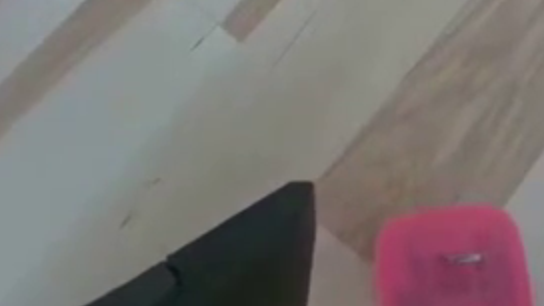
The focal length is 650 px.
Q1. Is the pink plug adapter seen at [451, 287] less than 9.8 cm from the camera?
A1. no

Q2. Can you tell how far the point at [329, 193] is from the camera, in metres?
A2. 0.186

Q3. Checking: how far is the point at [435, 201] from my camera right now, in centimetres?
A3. 18.2

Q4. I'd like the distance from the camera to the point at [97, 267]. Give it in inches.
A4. 7.4

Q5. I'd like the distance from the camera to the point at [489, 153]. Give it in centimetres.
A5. 18.2

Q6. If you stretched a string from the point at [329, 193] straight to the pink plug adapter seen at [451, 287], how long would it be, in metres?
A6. 0.053

